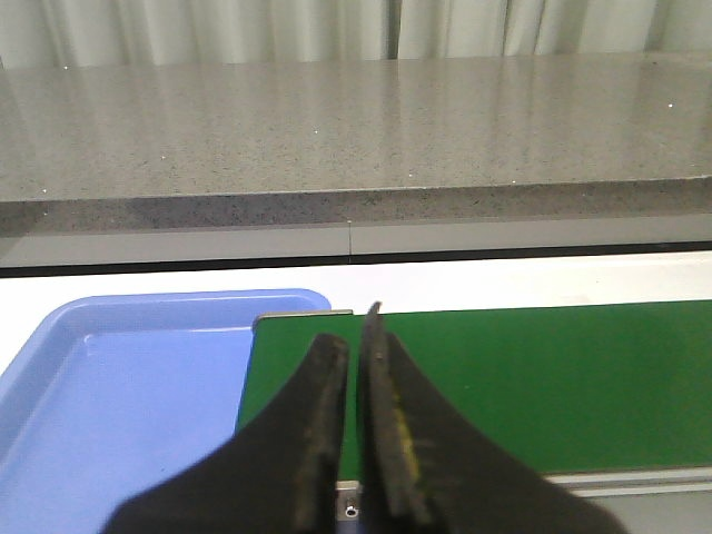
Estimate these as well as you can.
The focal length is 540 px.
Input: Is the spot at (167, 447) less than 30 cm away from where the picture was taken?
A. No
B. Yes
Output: A
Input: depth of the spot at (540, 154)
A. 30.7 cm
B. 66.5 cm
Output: B
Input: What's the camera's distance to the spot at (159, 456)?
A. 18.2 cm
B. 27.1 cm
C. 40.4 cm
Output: C
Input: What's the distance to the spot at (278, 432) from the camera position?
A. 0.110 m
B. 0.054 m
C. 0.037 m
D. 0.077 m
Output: D
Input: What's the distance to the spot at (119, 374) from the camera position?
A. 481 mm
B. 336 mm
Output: A
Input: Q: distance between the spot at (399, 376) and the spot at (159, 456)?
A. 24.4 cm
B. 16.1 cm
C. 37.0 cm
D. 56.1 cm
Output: C
